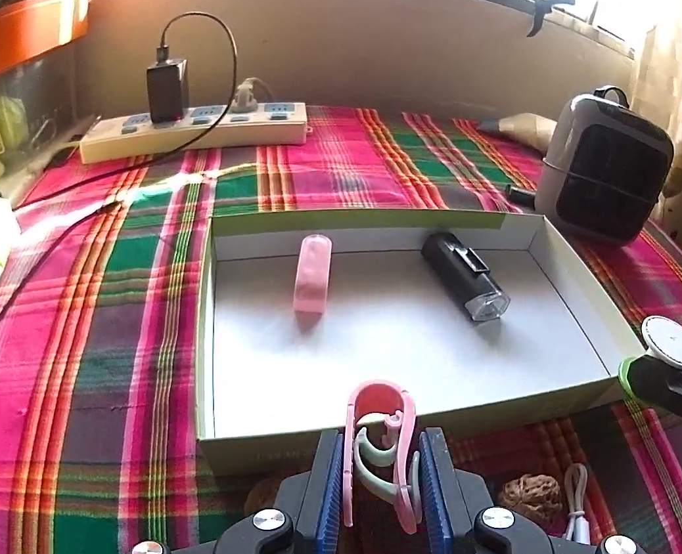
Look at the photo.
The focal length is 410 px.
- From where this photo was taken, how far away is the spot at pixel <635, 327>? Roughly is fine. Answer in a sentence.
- The distance from the camera to the spot at pixel <635, 327> comes out to 10 in.
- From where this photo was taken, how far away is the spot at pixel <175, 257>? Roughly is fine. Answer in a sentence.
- The distance from the camera to the spot at pixel <175, 257> comes out to 10 in.
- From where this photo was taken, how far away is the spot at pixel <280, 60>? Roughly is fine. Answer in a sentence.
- The distance from the camera to the spot at pixel <280, 60> comes out to 21 in.
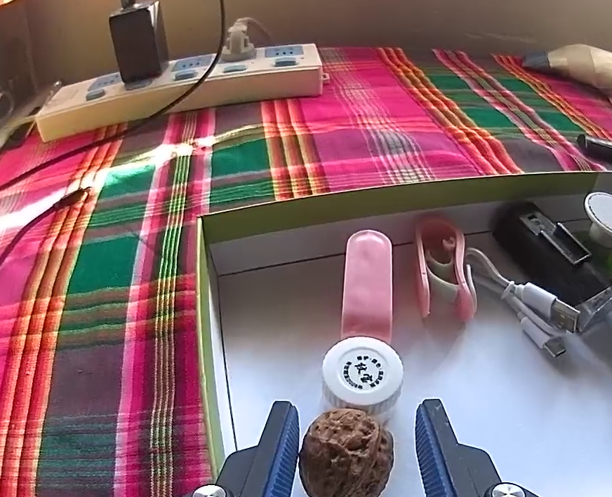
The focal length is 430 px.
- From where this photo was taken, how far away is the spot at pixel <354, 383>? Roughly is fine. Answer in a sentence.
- The distance from the camera to the spot at pixel <354, 383> comes out to 5 in.
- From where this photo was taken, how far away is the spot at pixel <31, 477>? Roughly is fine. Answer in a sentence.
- The distance from the camera to the spot at pixel <31, 477> comes out to 5 in.
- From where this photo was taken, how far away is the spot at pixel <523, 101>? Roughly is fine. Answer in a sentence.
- The distance from the camera to the spot at pixel <523, 101> comes out to 14 in.
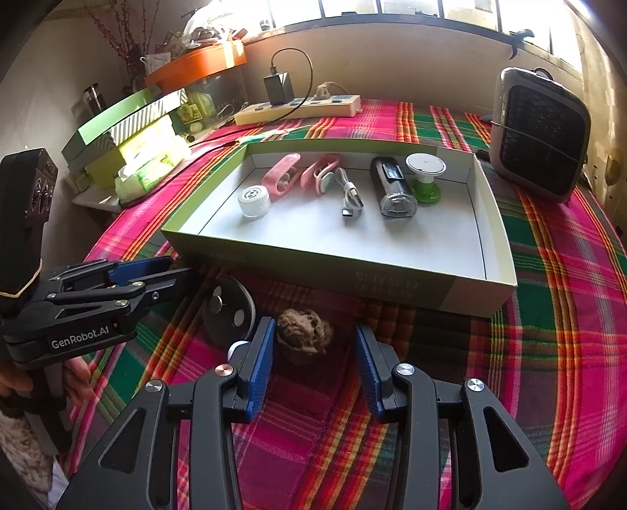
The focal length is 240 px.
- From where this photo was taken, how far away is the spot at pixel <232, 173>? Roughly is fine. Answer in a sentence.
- The distance from the camera to the spot at pixel <232, 173> comes out to 9 in.
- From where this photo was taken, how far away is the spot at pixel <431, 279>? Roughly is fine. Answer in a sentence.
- The distance from the camera to the spot at pixel <431, 279> comes out to 4 in.
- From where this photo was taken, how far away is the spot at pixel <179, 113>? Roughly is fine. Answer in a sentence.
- The distance from the camera to the spot at pixel <179, 113> comes out to 19 in.
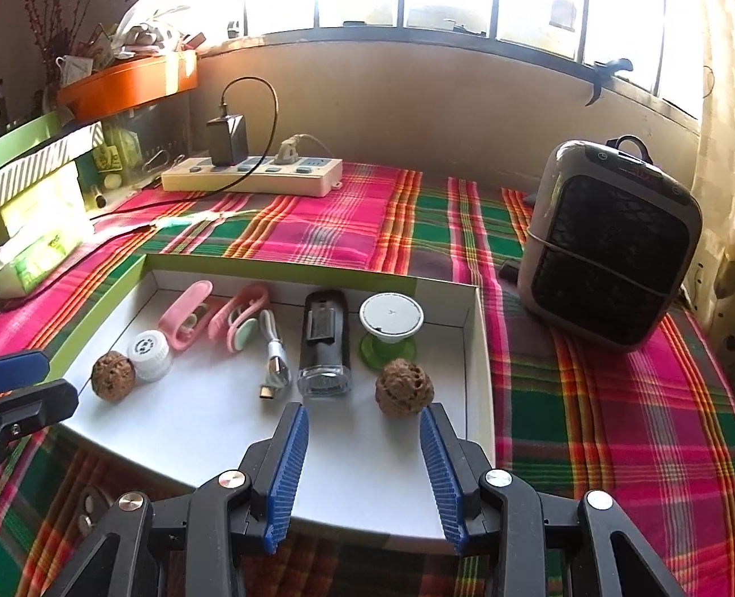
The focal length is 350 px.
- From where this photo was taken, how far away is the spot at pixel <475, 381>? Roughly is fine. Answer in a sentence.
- The distance from the camera to the spot at pixel <475, 381> comes out to 7 in.
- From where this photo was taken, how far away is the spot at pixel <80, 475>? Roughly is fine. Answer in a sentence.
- The distance from the camera to the spot at pixel <80, 475> comes out to 5 in.
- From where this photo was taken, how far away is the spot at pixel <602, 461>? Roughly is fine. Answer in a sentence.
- The distance from the camera to the spot at pixel <602, 461> comes out to 6 in.
